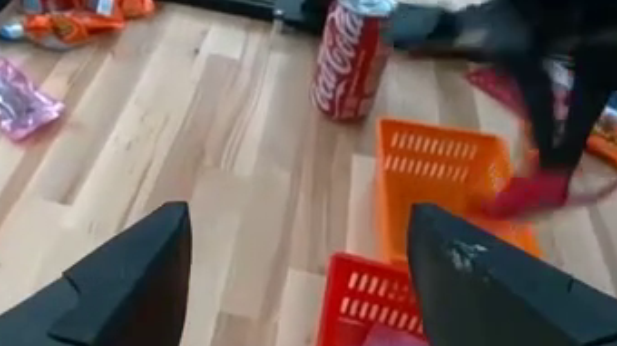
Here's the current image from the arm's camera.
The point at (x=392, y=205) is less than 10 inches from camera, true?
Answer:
Nope
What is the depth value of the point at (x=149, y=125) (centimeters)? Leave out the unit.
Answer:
54.2
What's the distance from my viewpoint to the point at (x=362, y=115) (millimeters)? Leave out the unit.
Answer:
595
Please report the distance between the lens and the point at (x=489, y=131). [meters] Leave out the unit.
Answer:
0.630
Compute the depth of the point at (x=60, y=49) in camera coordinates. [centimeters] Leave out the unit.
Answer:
59.4
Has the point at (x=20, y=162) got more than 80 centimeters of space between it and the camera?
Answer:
Nope
